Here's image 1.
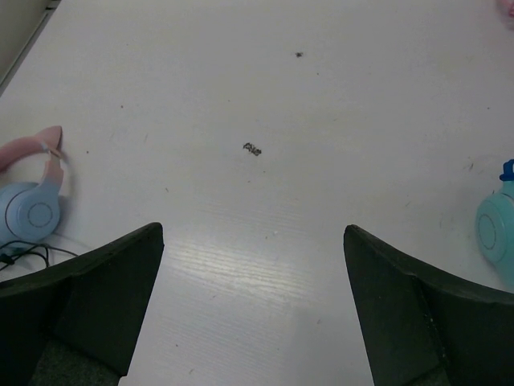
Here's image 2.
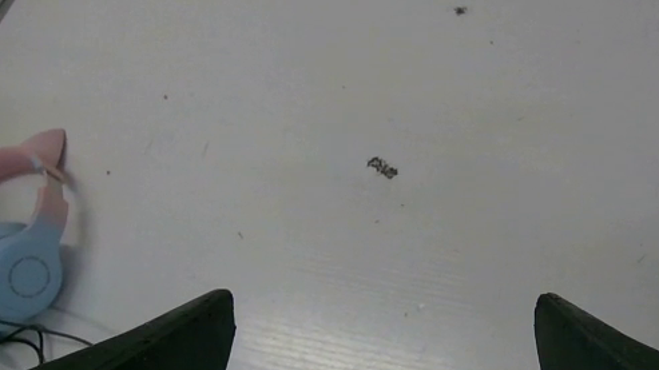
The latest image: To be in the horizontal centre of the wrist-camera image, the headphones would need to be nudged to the right.
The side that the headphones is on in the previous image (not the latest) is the left.
